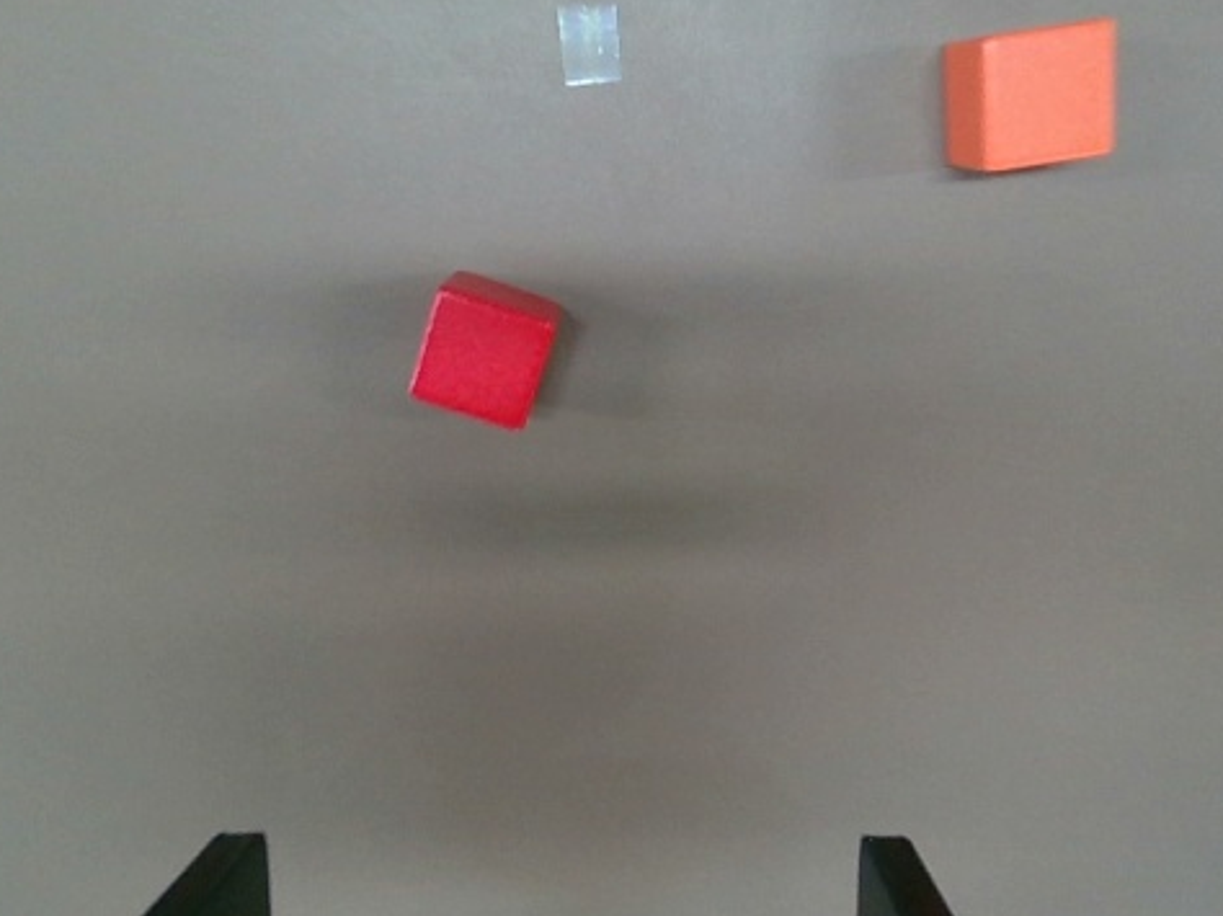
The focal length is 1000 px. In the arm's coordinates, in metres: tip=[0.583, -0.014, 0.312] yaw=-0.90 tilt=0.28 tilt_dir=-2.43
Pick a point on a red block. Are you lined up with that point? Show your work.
Red block: at (481, 365)
Spot straight below the gripper: (596, 371)
Gap right in the image ≈ -0.045 m
Gap up in the image ≈ 0.017 m
Image right, in the arm's axes = (cos(yaw), sin(yaw)) = (cos(-0.90), sin(-0.90)) = (0.622, -0.783)
Image up, in the arm's axes = (-sin(yaw), cos(yaw)) = (0.783, 0.622)
Move = gap right * image right + gap up * image up = -0.045 * (0.622, -0.783) + 0.017 * (0.783, 0.622) = (-0.015, 0.046) m
Goal = tip + move = (0.583, -0.014) + (-0.015, 0.046) = (0.568, 0.032) m
Length of the move = sqrt((-0.015)^2 + 0.046^2) = 0.048 m
Lined up (within 0.02 m)? 0.048 >= 0.02, so no
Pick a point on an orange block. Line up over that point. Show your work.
Orange block: at (1025, 94)
Spot straight below the gripper: (596, 371)
Gap right in the image ≈ 0.168 m
Gap up in the image ≈ 0.115 m
Image right, in the arm's axes = (cos(yaw), sin(yaw)) = (cos(-0.90), sin(-0.90)) = (0.622, -0.783)
Image up, in the arm's axes = (-sin(yaw), cos(yaw)) = (0.783, 0.622)
Move = gap right * image right + gap up * image up = 0.168 * (0.622, -0.783) + 0.115 * (0.783, 0.622) = (0.195, -0.060) m
Goal = tip + move = (0.583, -0.014) + (0.195, -0.060) = (0.778, -0.074) m
Length of the move = sqrt(0.195^2 + (-0.060)^2) = 0.204 m
Lined up already (within 0.02 m)? 0.204 >= 0.02, so no
